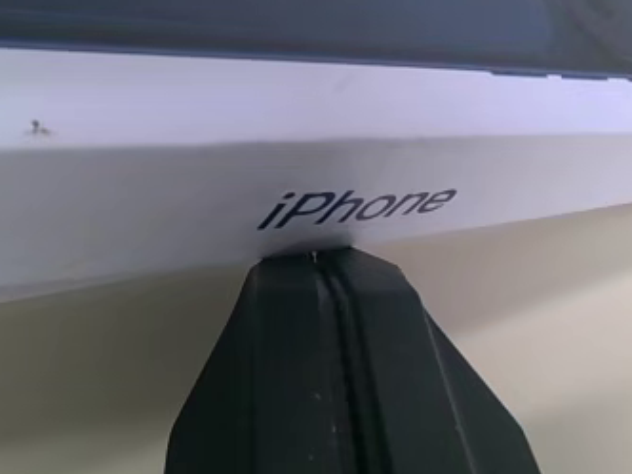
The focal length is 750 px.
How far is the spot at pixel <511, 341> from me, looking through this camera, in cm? 11.3 cm
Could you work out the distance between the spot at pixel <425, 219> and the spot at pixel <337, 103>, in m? 0.032 m
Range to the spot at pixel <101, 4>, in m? 0.065 m
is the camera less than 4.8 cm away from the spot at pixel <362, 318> no
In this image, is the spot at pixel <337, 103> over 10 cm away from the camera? no
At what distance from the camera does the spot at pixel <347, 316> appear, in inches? 3.0 in
